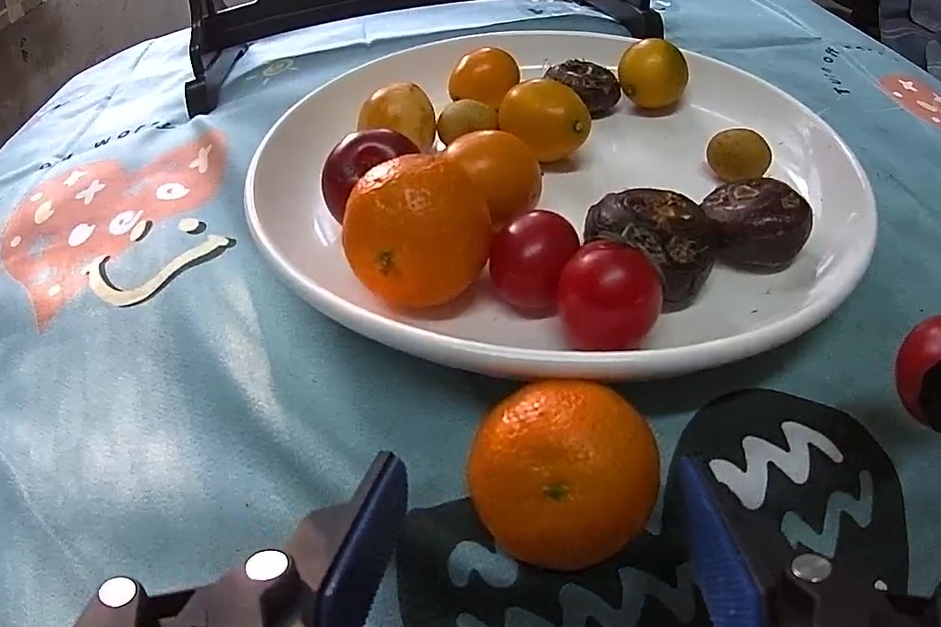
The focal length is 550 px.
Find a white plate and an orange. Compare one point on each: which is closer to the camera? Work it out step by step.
White plate: at (722, 312), depth ≈ 17.4 cm
Orange: at (564, 460), depth ≈ 10.9 cm
Comparison: 10.9 < 17.4
Closer: orange
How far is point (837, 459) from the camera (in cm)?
14.1
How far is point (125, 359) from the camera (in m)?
0.160
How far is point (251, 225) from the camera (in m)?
0.159
